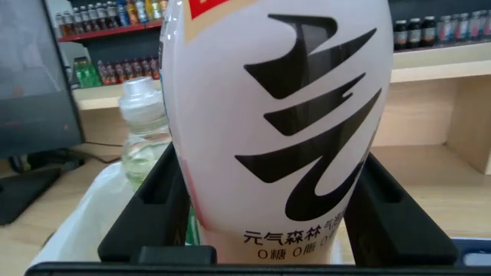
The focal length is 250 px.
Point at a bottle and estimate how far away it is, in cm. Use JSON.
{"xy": [271, 142], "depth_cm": 6.1}
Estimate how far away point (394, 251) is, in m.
0.066
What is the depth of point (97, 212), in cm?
25.3
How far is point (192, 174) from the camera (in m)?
0.072
